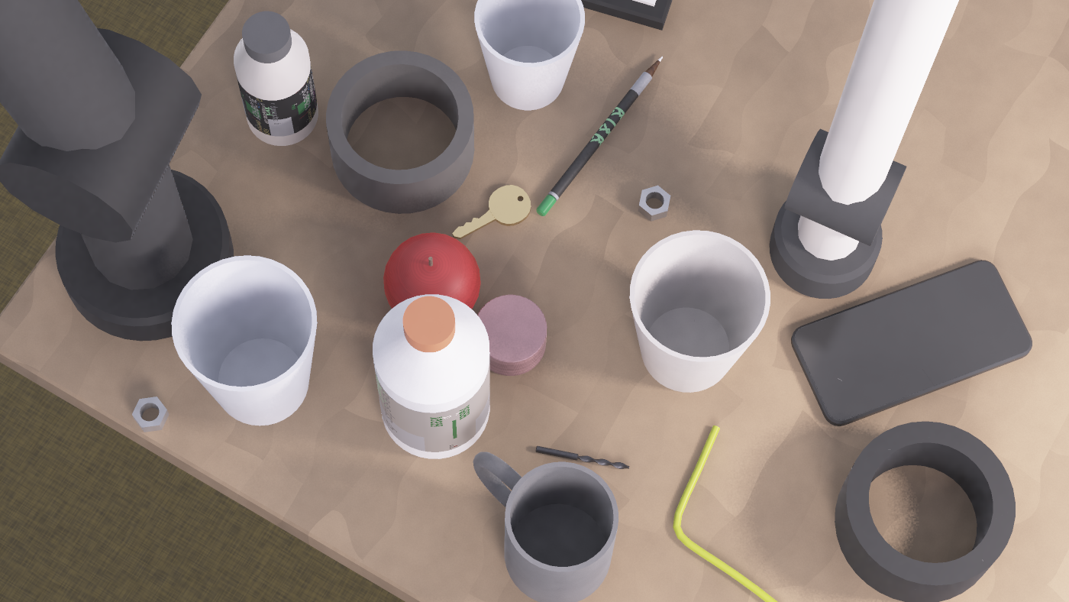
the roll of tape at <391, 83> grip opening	0.09m
